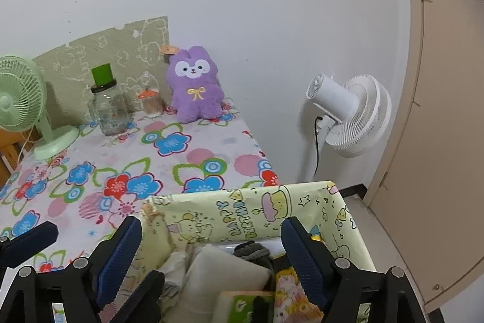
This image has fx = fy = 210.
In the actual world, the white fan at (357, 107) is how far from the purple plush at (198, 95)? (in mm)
467 millimetres
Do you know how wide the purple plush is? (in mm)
122 millimetres
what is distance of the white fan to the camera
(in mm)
509 millimetres
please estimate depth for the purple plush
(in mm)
504 millimetres
